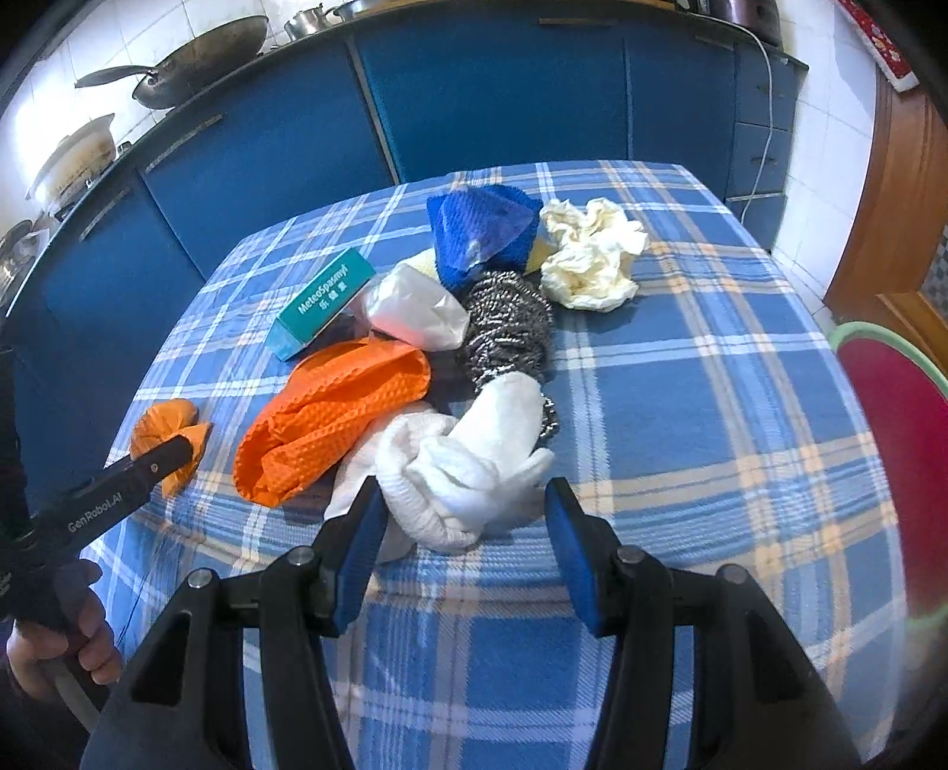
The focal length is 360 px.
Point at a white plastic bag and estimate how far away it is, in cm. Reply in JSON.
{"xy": [415, 308], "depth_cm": 12.6}
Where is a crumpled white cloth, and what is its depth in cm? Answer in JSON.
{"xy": [468, 468], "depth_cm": 11.0}
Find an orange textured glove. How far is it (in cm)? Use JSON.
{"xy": [332, 415], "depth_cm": 12.3}
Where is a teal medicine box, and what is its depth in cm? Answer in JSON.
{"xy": [323, 302], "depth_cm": 14.7}
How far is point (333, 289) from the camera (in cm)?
14.9
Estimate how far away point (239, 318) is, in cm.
26.6
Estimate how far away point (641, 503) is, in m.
0.119
